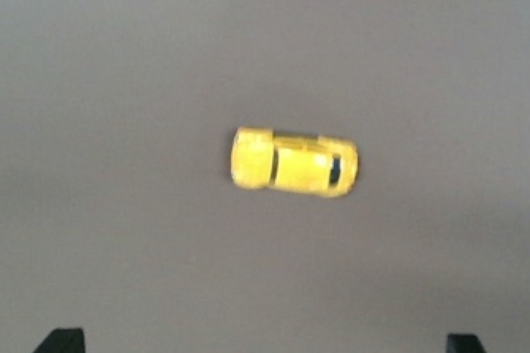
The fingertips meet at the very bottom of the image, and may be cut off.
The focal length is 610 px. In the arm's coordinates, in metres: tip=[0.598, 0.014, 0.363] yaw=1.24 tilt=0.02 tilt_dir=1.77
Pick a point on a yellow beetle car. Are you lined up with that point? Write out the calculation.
Yellow beetle car: pixel (283, 160)
Going straight down, the gripper lands at: (285, 154)
Gap right in the picture ≈ -0.001 m
Gap up in the picture ≈ -0.006 m
Picture right, in the arm's axes = (cos(yaw), sin(yaw)) = (cos(1.24), sin(1.24)) = (0.325, 0.946)
Picture up, in the arm's axes = (-sin(yaw), cos(yaw)) = (-0.946, 0.325)
Move = gap right * picture right + gap up * picture up = -0.001 * (0.325, 0.946) + (-0.006) * (-0.946, 0.325) = (0.005, -0.003) m
New position = tip + move = (0.598, 0.014) + (0.005, -0.003) = (0.603, 0.011) m
Distance to move = sqrt(0.005^2 + (-0.003)^2) = 0.006 m
Lined up (within 0.02 m)? 0.006 < 0.02, so yes
